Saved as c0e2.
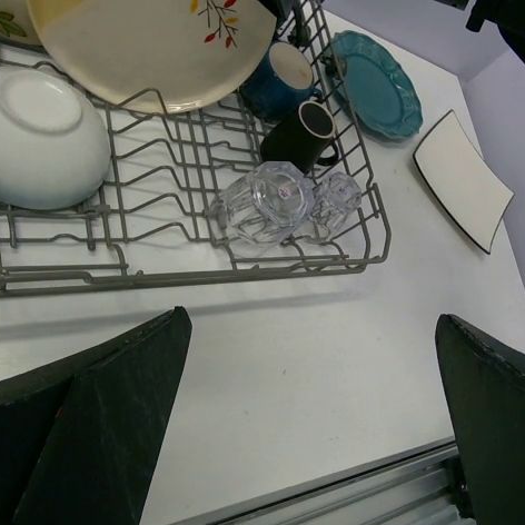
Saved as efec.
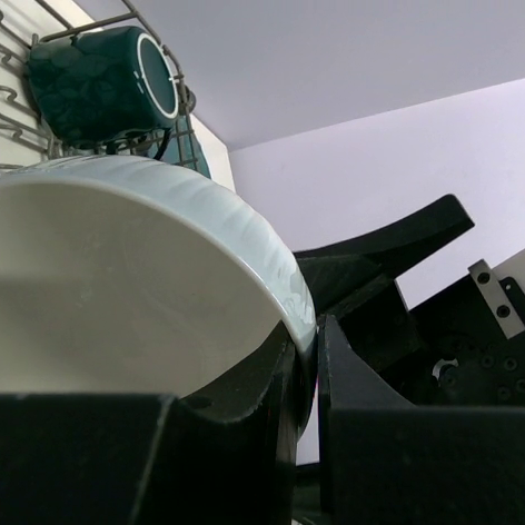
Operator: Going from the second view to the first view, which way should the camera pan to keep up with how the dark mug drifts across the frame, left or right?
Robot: Right.
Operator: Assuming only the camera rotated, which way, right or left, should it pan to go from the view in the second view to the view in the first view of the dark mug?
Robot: Left.
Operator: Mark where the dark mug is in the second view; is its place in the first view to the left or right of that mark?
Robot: Right.
